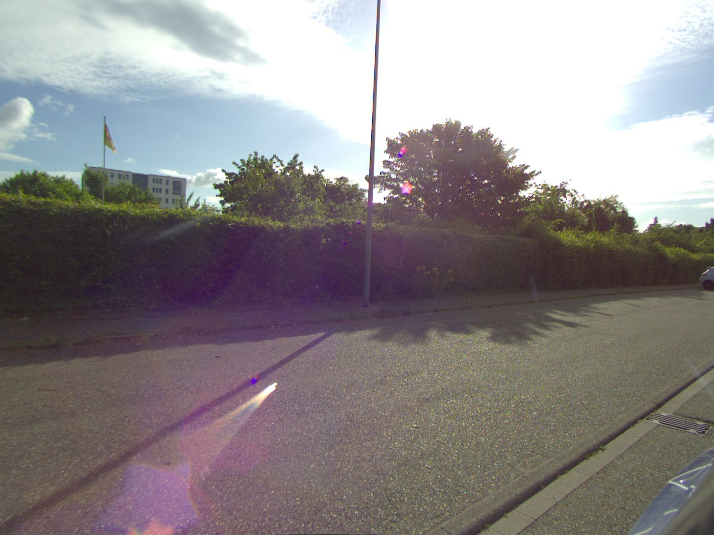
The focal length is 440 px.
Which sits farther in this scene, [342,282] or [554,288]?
[554,288]

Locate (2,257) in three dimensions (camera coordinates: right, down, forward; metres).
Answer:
(-5.51, -0.14, 6.54)

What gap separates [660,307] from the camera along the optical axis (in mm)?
15130

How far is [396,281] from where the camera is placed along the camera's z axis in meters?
12.6

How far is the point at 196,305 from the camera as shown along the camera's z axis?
336 inches

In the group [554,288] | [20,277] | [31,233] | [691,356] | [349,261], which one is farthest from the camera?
[554,288]

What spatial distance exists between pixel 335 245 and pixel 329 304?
1.49 metres

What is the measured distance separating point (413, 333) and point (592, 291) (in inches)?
540

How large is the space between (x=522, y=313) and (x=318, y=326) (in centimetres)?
604

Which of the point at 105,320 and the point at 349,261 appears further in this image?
the point at 349,261

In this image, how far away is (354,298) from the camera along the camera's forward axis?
11.5 m

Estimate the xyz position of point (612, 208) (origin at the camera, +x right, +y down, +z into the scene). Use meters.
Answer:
(19.06, -4.27, 34.56)

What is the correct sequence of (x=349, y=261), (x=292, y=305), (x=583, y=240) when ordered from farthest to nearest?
(x=583, y=240), (x=349, y=261), (x=292, y=305)

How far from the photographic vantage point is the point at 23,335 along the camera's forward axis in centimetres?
576

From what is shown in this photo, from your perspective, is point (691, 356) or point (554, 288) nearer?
point (691, 356)

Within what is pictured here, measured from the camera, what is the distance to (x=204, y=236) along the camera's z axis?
9.19 m

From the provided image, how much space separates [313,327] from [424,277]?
5745 mm

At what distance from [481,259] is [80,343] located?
12.9 metres

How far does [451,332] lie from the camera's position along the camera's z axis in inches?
333

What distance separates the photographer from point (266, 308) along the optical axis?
30.0 ft

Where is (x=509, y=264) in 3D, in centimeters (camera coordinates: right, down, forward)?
(568, -10, 1701)

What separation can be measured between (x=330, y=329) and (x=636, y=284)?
78.2 ft

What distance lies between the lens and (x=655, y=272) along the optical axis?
28411mm
